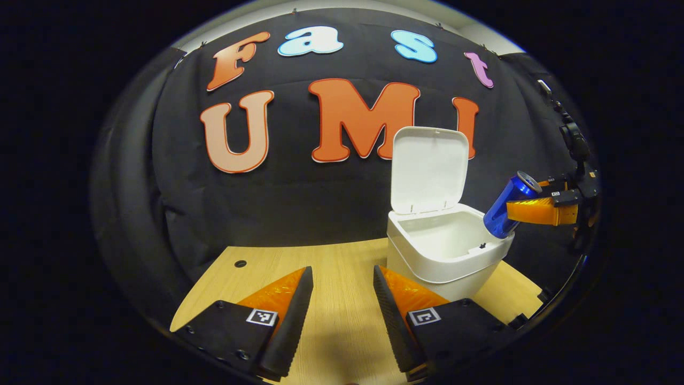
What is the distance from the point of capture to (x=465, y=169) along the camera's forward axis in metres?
0.331

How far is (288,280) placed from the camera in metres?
0.111

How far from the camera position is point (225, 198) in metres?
0.538

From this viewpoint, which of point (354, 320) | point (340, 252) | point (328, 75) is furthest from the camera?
point (340, 252)

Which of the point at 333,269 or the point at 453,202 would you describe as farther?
the point at 333,269

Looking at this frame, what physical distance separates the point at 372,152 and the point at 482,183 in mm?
589

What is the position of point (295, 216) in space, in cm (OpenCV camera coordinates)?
(-17.4, 8.4, 61.0)

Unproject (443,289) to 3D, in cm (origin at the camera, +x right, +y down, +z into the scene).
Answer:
(14.6, 15.3, 18.0)

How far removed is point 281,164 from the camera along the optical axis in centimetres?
53.1

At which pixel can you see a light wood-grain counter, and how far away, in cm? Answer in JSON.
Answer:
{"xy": [342, 256], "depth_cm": 59.5}

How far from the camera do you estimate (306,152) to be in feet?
1.721

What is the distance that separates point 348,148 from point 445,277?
48.2 cm

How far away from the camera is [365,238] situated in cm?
69.5

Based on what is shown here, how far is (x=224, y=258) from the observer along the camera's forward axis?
54.7 cm

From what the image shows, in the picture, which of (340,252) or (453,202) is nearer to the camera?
(453,202)

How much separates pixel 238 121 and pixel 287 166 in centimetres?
26.1

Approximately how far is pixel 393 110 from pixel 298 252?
686 mm

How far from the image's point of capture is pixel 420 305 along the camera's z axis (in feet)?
0.241
